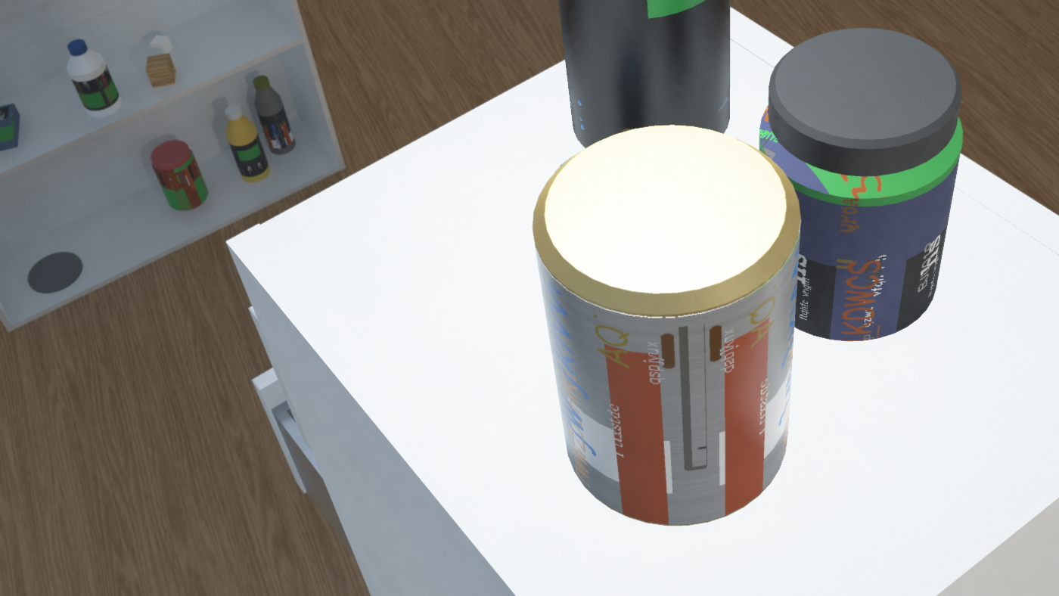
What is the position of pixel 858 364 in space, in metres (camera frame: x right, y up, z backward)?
(0.114, -0.023, -0.448)

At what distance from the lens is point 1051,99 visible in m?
2.471

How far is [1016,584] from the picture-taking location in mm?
435

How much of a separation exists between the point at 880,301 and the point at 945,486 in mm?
64

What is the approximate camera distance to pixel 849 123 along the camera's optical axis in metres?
0.391

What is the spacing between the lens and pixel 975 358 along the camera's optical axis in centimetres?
44.4

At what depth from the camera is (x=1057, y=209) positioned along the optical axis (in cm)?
227.9

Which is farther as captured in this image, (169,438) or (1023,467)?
(169,438)

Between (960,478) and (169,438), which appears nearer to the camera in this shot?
(960,478)

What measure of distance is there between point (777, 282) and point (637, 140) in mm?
62

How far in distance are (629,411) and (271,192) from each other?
2.239 metres

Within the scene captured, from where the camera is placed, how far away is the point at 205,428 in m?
2.165

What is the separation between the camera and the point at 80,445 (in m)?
2.171

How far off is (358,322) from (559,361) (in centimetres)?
13.0

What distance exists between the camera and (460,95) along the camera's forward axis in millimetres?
2682

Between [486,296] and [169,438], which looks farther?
[169,438]

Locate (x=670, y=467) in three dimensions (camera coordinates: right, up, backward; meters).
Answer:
(0.042, -0.050, -0.384)
